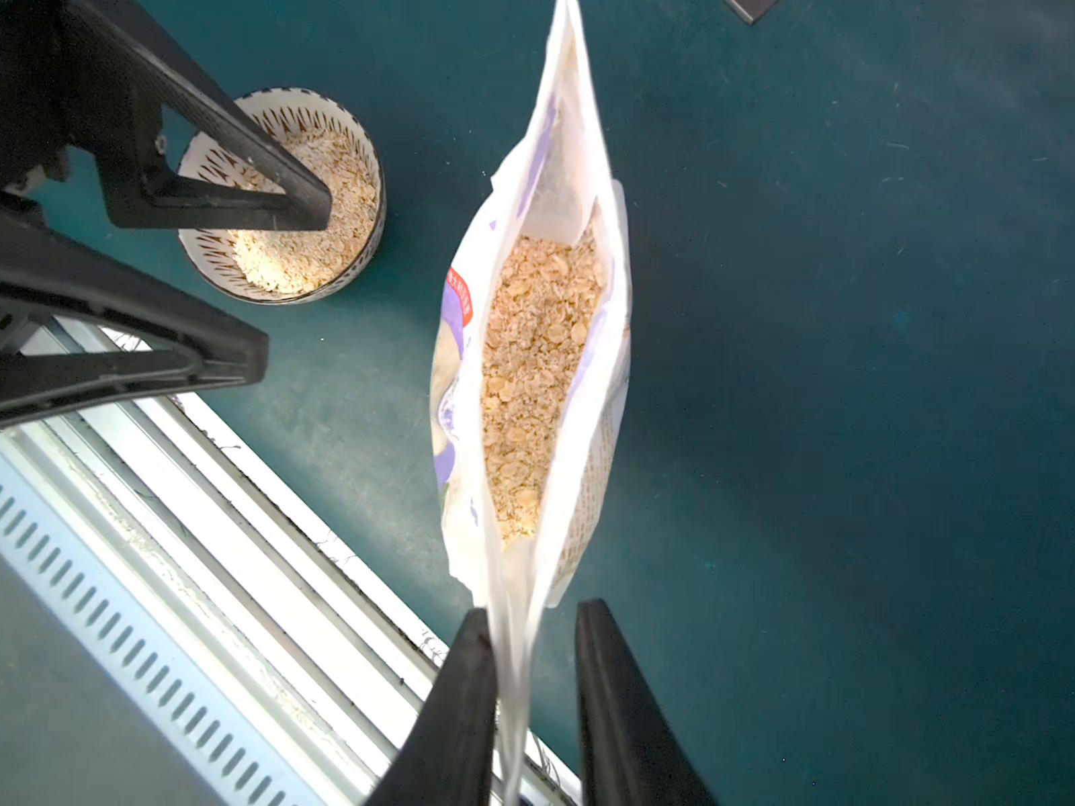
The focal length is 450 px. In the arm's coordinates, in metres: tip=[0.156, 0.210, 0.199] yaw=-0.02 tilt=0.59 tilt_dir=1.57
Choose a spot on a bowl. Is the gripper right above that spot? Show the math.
Bowl: at (282, 107)
Where the gripper would land: (523, 644)
Gap right in the image: about -0.140 m
Gap up in the image: about 0.217 m
Image right, in the arm's axes = (cos(yaw), sin(yaw)) = (cos(-0.02), sin(-0.02)) = (1.000, -0.020)
Image up, in the arm's axes = (-sin(yaw), cos(yaw)) = (0.020, 1.000)
Move = gap right * image right + gap up * image up = -0.140 * (1.000, -0.020) + 0.217 * (0.020, 1.000) = (-0.136, 0.220) m
Goal = tip + move = (0.156, 0.210) + (-0.136, 0.220) = (0.020, 0.430) m
Length of the move = sqrt((-0.136)^2 + 0.220^2) = 0.259 m
Lined up (within 0.02 m)? 0.259 >= 0.02, so no
